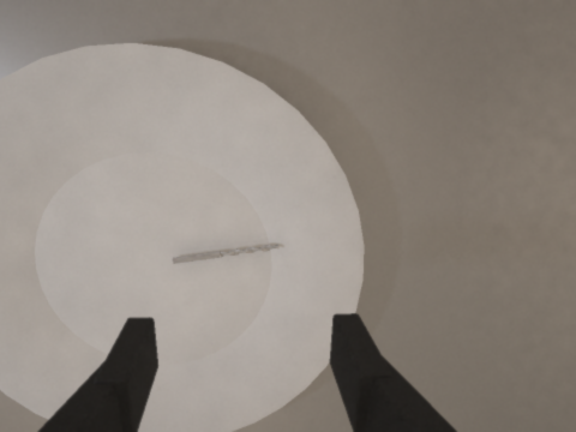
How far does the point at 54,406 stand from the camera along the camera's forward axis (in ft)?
0.68

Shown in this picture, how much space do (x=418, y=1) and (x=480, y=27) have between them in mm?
36

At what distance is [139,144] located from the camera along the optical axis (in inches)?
7.04

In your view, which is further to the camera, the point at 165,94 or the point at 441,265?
the point at 441,265

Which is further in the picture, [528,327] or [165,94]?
[528,327]

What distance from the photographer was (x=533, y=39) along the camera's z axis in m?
0.20

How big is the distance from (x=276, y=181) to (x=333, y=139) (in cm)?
3.9

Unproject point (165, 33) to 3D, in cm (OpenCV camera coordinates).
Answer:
(-6.1, -9.0, 17.0)

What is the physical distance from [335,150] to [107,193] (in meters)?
0.13

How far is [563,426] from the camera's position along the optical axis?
0.29 metres

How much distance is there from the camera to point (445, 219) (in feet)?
0.73

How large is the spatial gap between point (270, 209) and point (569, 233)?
0.19 meters

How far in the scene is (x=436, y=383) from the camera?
10.36 inches

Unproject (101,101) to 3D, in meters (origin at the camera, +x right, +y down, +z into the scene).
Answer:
(-0.090, -0.056, 0.164)

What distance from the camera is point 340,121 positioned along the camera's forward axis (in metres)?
0.20

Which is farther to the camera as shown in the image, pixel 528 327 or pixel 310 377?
pixel 528 327

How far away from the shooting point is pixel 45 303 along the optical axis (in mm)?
198

